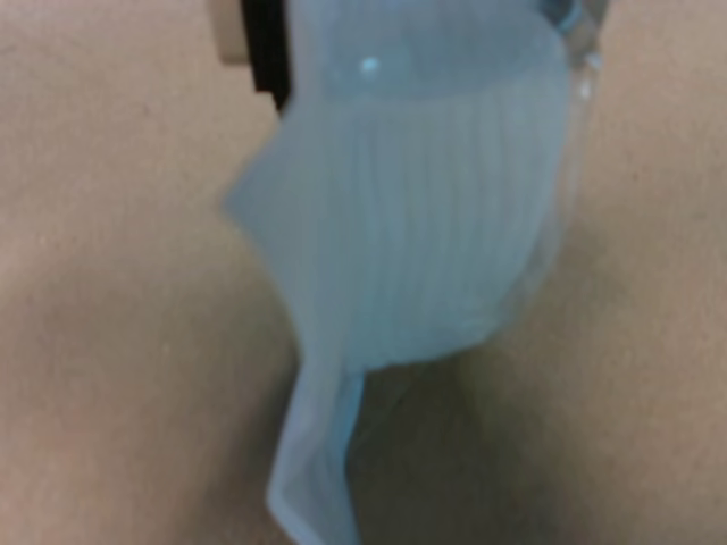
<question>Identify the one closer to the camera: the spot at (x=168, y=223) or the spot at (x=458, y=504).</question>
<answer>Pretty sure it's the spot at (x=458, y=504).</answer>
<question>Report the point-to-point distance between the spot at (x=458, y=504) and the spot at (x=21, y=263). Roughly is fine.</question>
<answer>It's about 82 millimetres.</answer>
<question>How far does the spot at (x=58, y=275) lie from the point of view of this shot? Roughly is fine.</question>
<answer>I'd say 119 millimetres.</answer>
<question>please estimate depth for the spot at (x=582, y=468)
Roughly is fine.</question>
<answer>The depth is 103 millimetres.</answer>
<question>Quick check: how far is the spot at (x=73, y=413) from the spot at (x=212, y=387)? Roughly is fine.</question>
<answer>Estimated: 20 millimetres.</answer>
